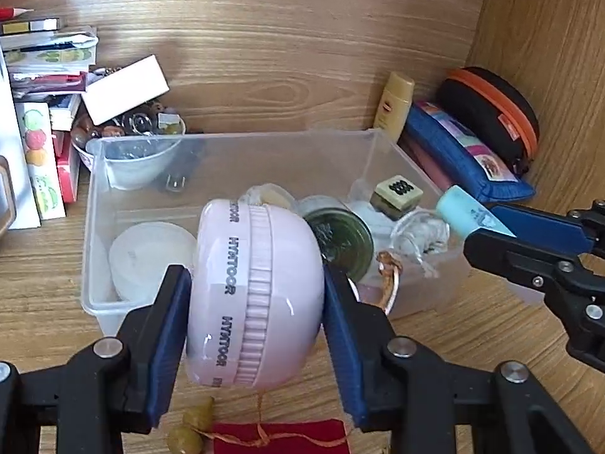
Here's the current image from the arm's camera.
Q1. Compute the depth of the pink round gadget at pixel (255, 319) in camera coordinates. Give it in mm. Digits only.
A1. 93

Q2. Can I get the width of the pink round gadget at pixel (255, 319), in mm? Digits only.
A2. 35

